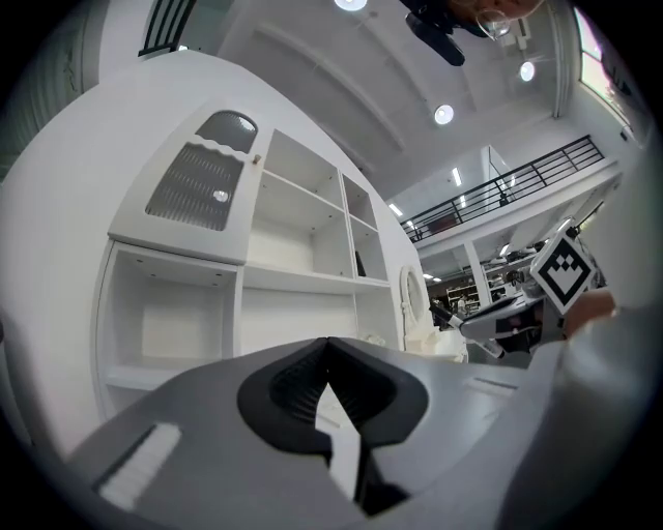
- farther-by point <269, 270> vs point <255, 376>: 310 mm
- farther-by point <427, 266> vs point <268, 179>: 4711 mm
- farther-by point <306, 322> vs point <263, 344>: 149 mm
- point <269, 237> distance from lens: 662 mm
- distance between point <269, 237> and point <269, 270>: 336 mm
